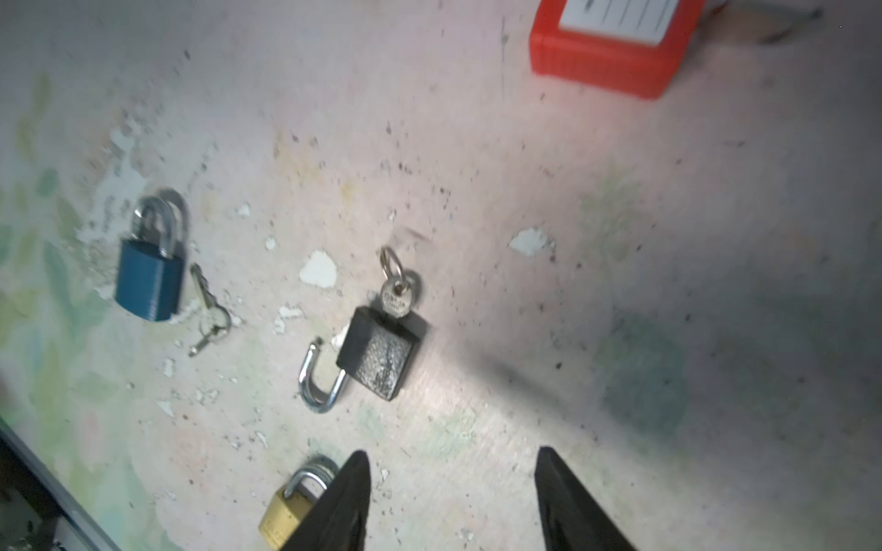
Shove the brass padlock at <289, 508> away from the blue padlock at <151, 270>: does it go left or right in this picture?
=> right
Is there more horizontal room between the brass padlock at <289, 508> and the right edge of the photo than between it and the left edge?
=> yes
Would a person facing the camera need to reach to their left to get the blue padlock at <151, 270>?
=> no
